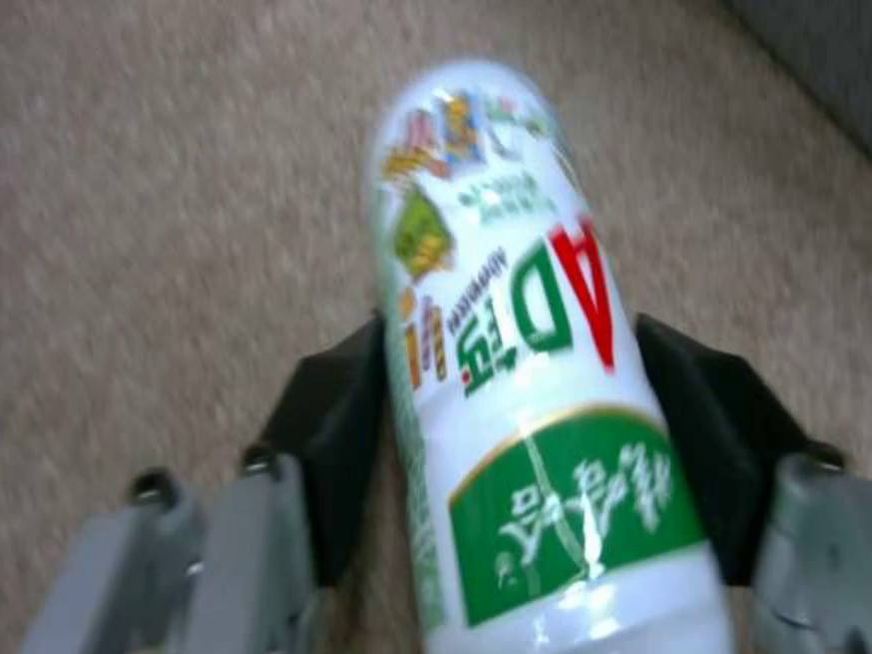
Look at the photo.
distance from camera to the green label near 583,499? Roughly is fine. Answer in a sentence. The camera is 8 cm from the green label near 583,499.
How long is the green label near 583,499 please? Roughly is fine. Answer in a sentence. I'd guess 4 cm.
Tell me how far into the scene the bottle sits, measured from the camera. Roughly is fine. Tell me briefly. Depth: 7 cm.
